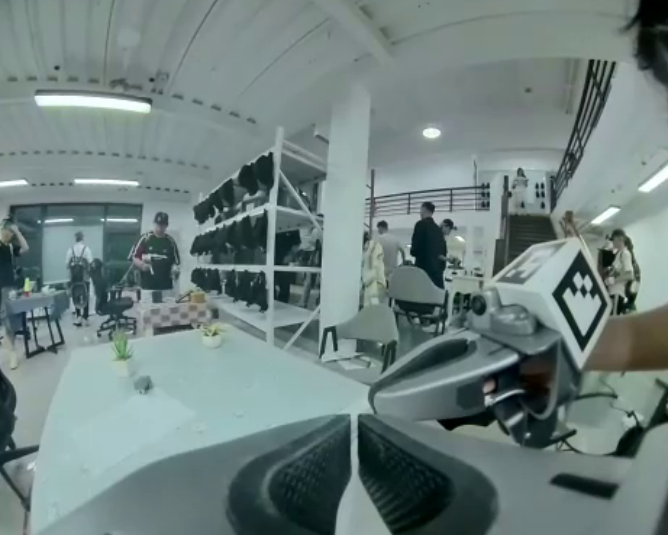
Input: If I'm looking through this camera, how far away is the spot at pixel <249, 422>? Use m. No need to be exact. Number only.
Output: 0.3
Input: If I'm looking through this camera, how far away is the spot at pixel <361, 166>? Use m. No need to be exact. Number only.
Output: 1.8
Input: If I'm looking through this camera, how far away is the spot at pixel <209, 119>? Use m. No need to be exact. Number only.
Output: 2.3
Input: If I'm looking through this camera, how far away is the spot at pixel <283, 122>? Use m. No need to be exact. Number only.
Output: 2.7
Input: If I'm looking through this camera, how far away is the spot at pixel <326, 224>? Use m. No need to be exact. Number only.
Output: 1.8
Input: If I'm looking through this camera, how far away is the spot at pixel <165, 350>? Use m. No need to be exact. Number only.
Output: 0.6
